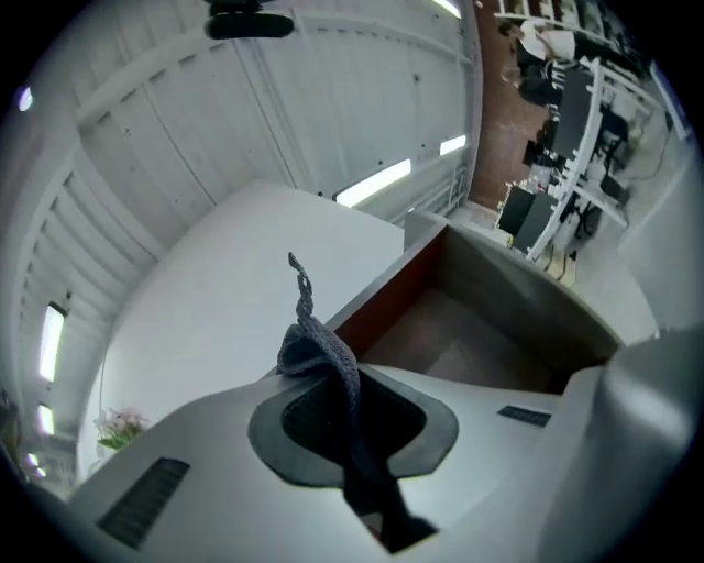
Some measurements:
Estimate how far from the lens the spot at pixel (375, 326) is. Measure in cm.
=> 19.1
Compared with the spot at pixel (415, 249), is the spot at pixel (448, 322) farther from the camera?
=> Yes.
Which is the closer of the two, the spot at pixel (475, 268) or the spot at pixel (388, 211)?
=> spot at pixel (475, 268)
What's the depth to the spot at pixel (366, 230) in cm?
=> 39.9
